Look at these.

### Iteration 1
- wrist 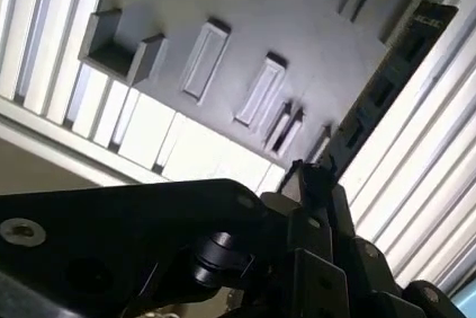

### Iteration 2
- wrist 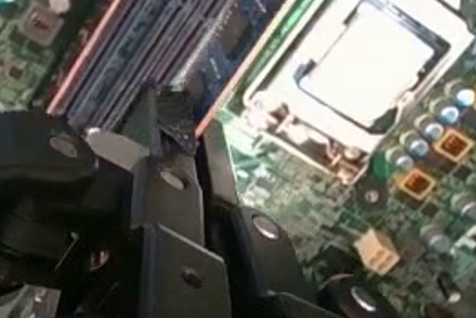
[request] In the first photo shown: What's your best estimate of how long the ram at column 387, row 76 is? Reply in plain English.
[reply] Taking its longest dimension, the ram at column 387, row 76 measures about 0.063 meters.
